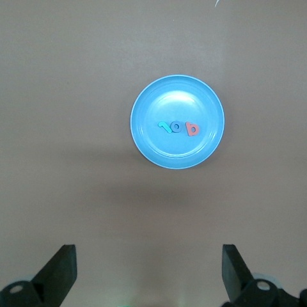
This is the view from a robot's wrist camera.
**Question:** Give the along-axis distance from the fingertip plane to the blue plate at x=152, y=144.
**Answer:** 38.4 cm

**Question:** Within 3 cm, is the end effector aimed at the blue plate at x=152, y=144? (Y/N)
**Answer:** N

